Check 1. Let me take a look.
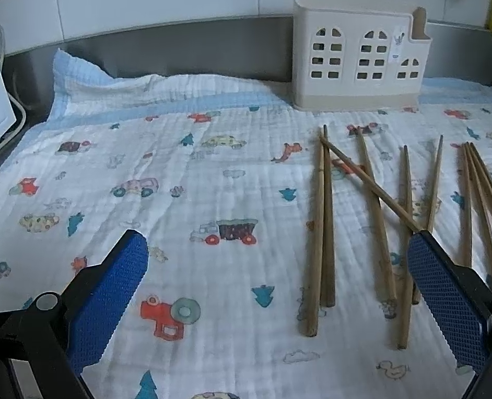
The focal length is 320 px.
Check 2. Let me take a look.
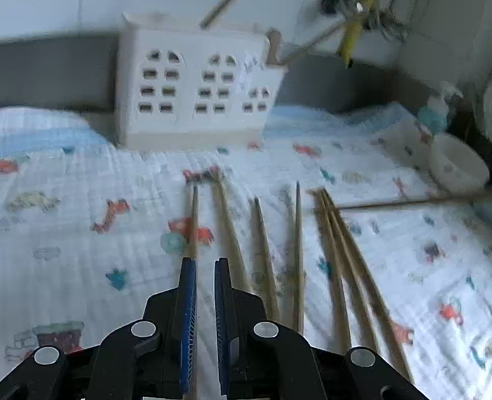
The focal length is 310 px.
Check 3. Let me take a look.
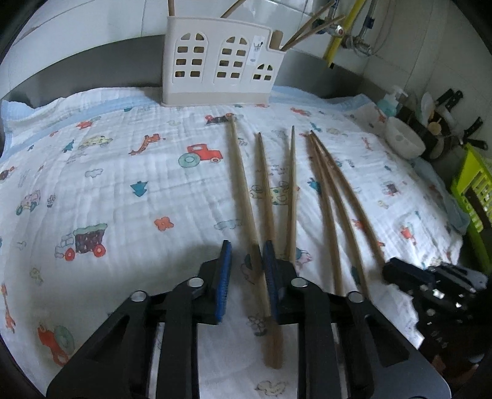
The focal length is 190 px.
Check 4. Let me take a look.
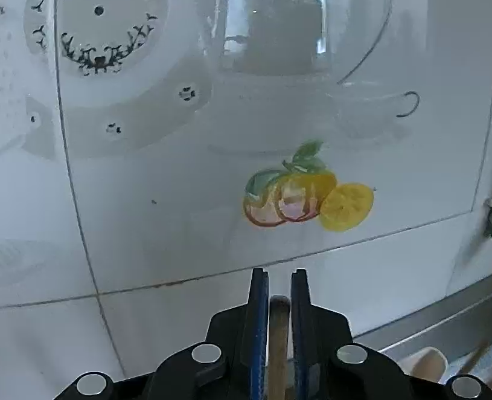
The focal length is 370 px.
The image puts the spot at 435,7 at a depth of 21.4 centimetres.
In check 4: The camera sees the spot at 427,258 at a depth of 31.7 centimetres.
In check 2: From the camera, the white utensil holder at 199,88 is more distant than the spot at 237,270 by 6.9 centimetres.
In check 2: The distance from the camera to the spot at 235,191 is 31.7 centimetres.
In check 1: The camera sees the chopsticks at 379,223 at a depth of 25.9 centimetres.
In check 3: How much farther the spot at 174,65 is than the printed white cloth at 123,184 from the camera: 5.4 centimetres.
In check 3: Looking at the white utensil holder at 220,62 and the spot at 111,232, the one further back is the white utensil holder at 220,62.
